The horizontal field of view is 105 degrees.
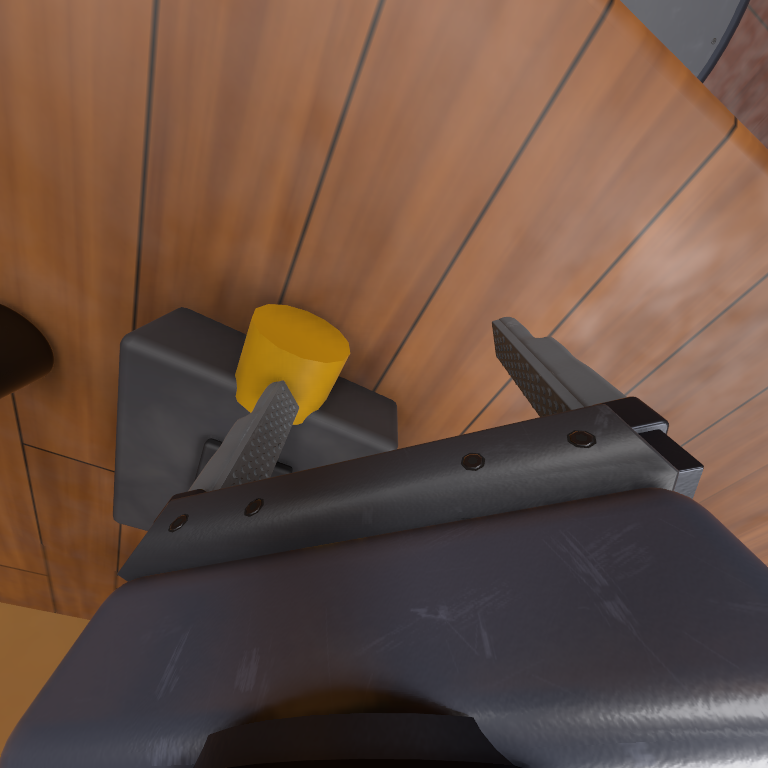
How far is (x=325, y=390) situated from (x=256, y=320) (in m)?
0.055

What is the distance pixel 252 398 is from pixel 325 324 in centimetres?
6.7

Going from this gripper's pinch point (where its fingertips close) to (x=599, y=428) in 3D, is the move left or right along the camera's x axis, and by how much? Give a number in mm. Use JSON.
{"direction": "right", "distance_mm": 40}

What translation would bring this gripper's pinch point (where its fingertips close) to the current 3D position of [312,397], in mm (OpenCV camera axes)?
(-44, 17, 20)

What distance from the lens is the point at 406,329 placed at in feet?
0.693

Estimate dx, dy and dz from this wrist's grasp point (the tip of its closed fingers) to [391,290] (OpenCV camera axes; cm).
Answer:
(0.3, -5.4, 4.1)

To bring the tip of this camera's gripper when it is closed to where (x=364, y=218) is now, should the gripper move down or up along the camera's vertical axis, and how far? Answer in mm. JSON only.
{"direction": "up", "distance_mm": 90}

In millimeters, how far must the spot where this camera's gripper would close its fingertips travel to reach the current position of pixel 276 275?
103

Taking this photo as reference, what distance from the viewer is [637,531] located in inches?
1.59

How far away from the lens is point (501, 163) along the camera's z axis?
0.159 metres

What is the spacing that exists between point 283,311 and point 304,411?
0.209 ft

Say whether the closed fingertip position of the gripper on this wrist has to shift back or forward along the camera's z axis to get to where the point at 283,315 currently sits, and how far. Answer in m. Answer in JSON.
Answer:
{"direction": "forward", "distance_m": 0.023}

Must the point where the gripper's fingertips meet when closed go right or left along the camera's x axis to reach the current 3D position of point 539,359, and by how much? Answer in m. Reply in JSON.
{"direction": "right", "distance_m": 0.053}

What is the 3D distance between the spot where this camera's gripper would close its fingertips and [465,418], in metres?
0.125

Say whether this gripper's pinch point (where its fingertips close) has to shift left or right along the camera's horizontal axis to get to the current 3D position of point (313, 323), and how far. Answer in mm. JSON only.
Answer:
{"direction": "left", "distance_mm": 47}

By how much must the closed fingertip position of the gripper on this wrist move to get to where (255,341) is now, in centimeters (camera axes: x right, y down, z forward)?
(-7.0, -1.4, 0.0)

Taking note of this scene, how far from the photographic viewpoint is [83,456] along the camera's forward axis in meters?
0.290

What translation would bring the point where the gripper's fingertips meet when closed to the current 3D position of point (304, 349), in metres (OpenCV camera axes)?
(-0.045, -0.010, 0.005)

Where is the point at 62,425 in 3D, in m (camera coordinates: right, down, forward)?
(-0.294, 0.038, 0.269)

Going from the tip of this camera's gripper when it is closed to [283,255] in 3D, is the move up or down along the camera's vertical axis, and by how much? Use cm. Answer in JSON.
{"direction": "up", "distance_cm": 7.3}
